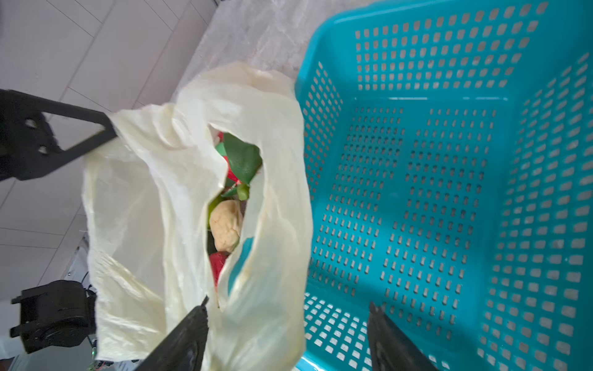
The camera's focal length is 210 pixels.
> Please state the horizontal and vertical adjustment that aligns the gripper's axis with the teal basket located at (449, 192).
18.7 centimetres to the right and 2.1 centimetres down
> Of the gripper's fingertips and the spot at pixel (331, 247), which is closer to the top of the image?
the spot at pixel (331, 247)
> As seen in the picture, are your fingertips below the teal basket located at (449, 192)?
yes
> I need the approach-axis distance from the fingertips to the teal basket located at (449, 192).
roughly 15.7 centimetres
